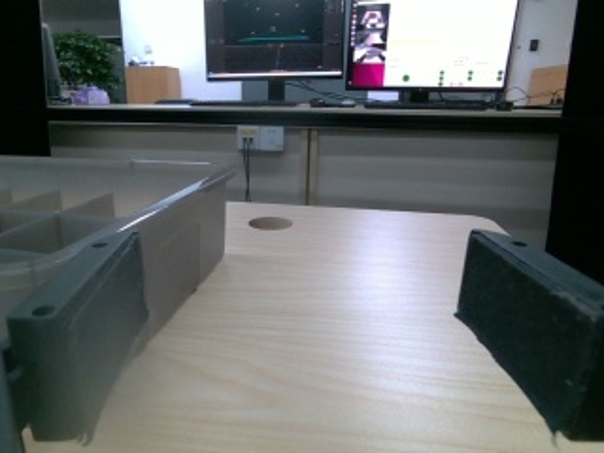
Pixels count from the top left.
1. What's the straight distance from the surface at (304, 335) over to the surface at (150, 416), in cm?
9.9
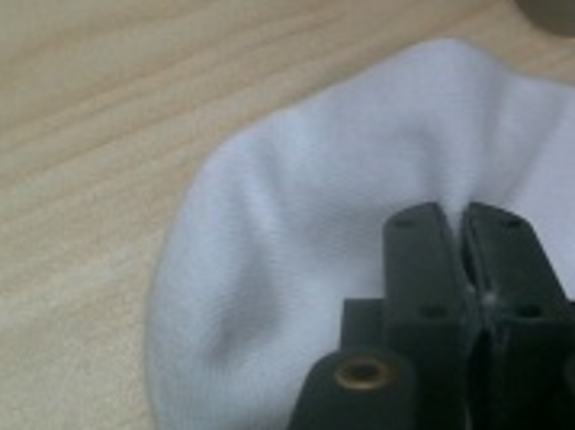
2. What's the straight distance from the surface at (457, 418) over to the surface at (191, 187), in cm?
6.2
